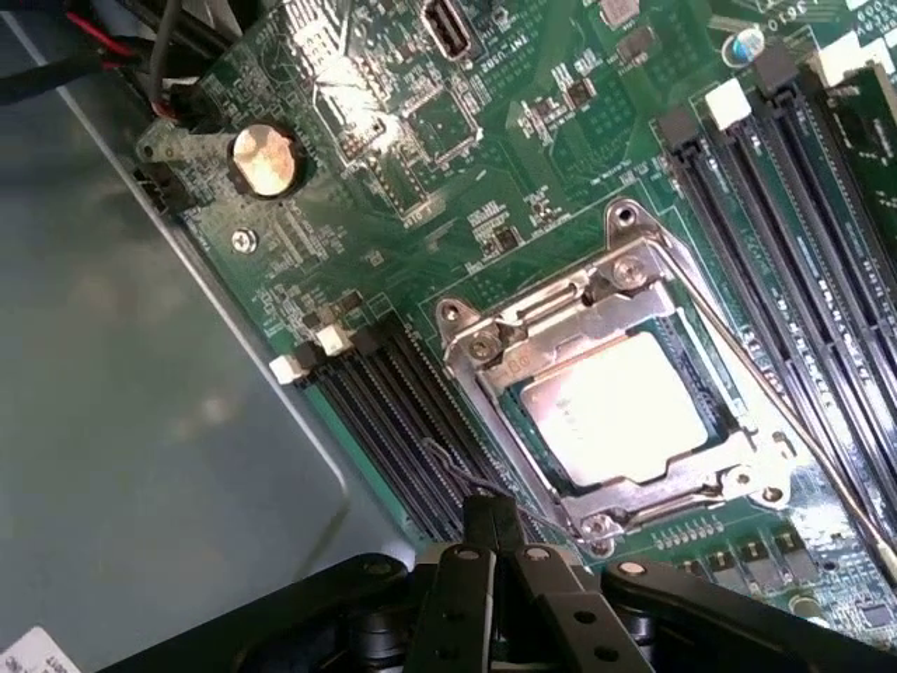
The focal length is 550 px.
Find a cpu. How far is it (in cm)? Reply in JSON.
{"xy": [615, 408], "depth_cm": 15.8}
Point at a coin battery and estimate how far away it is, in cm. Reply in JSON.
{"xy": [264, 157], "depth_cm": 15.9}
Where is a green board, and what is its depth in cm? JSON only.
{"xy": [422, 182], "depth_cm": 15.6}
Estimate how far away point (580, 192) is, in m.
0.146
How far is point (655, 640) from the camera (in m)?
0.094
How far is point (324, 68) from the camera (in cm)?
15.1
